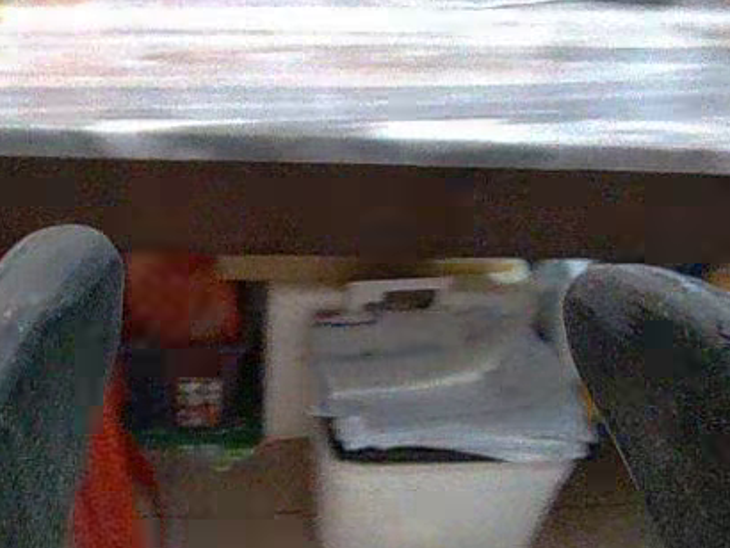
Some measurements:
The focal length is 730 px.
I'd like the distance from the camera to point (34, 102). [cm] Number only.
34.7
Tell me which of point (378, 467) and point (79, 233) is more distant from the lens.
point (378, 467)
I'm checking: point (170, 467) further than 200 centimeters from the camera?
no
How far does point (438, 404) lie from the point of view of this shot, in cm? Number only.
86.3
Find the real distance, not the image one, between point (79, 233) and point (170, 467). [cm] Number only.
104.0
